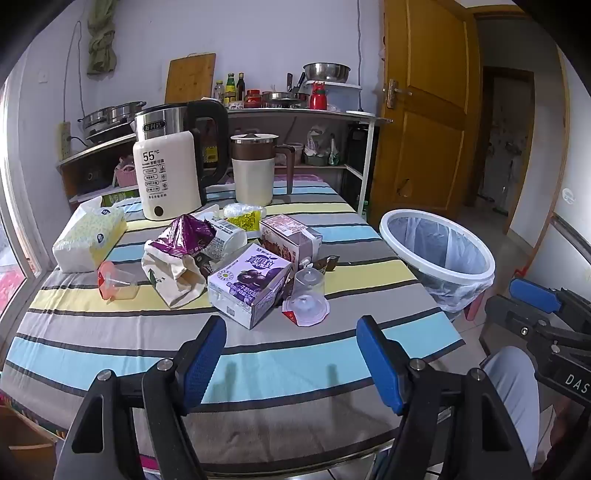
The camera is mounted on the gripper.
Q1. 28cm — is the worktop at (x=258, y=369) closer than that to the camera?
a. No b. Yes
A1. b

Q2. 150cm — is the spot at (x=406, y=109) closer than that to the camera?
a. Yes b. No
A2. a

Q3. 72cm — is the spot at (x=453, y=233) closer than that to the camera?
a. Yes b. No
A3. a

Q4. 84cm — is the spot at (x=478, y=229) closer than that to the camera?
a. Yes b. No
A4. b

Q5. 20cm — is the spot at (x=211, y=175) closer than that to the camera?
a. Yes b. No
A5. b

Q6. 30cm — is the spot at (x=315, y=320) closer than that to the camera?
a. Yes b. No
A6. a

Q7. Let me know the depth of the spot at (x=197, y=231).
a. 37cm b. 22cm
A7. b

